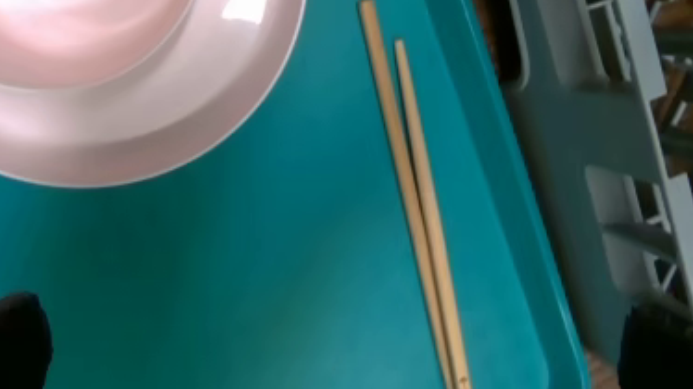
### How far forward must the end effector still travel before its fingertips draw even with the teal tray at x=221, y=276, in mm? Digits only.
151

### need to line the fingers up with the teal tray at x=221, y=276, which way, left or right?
left

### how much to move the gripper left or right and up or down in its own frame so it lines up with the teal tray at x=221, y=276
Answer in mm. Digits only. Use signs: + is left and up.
54, -123

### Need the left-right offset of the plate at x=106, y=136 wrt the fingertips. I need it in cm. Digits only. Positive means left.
10.1

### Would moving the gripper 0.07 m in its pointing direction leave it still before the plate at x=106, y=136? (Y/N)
Y

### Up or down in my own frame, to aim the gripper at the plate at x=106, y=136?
down

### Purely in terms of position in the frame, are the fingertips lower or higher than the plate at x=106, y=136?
lower

